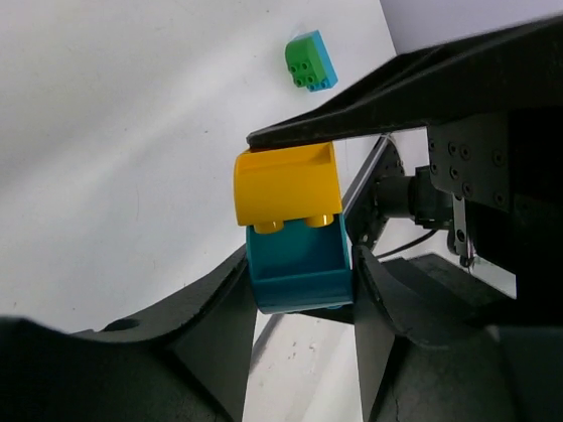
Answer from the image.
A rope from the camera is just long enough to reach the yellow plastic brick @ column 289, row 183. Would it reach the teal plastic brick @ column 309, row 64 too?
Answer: no
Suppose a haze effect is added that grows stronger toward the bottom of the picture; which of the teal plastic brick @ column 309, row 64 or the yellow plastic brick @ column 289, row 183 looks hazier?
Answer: the yellow plastic brick
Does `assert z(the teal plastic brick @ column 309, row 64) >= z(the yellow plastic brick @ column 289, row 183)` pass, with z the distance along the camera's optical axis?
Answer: yes
